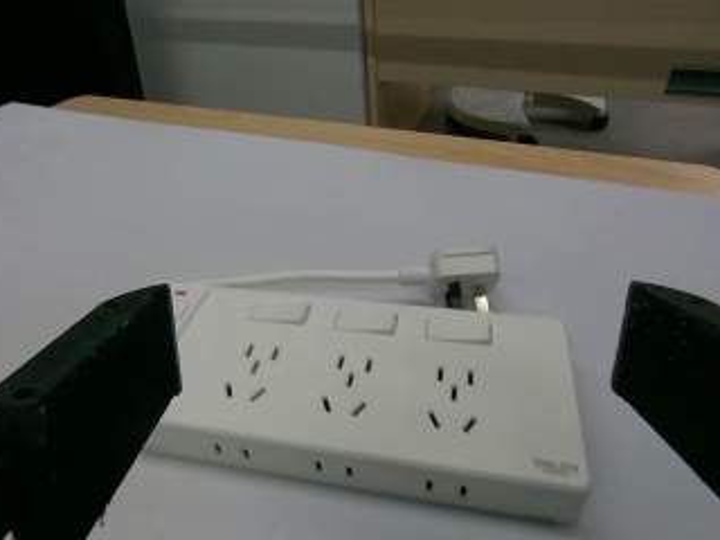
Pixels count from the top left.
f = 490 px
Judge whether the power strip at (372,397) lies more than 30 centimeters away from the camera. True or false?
false
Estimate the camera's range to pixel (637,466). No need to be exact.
Roughly 20 centimeters.
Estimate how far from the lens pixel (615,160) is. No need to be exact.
Close to 44 centimeters.
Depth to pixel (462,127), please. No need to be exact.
It's about 188 centimeters away.
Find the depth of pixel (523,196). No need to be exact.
It's about 36 centimeters away.
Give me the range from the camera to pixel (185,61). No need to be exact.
158 centimeters.
